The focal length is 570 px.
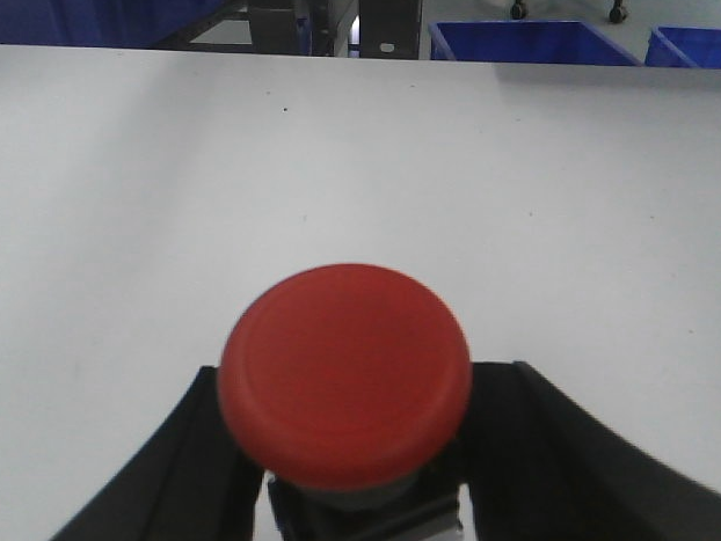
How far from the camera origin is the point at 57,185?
273mm

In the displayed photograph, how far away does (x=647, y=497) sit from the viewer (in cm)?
7.1

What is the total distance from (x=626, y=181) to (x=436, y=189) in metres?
0.10

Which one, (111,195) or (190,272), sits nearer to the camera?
(190,272)

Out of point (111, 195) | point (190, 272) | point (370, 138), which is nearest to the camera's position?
point (190, 272)

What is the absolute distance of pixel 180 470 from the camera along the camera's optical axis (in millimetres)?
86

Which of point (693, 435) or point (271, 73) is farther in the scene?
point (271, 73)

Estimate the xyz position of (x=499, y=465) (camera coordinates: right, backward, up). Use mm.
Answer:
(21, -89, -30)

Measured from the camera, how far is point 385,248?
9.87 inches

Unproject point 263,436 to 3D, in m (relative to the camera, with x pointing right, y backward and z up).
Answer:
(-0.013, -0.078, -0.022)

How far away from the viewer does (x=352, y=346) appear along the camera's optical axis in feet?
0.28

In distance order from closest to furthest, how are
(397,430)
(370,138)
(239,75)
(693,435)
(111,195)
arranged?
(397,430) < (693,435) < (111,195) < (370,138) < (239,75)

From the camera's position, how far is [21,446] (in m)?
0.18

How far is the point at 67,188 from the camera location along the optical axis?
10.71 inches

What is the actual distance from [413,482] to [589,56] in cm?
117.2

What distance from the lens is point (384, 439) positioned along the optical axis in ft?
0.25

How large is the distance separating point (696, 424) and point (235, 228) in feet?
0.63

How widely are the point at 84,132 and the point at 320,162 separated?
13.0cm

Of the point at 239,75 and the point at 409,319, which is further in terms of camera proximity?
the point at 239,75

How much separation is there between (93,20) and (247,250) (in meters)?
0.32

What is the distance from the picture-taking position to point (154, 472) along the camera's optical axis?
8.5cm

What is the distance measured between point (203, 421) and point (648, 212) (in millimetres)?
239

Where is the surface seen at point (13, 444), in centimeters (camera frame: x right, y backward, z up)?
(-10.8, -18.1, -5.4)
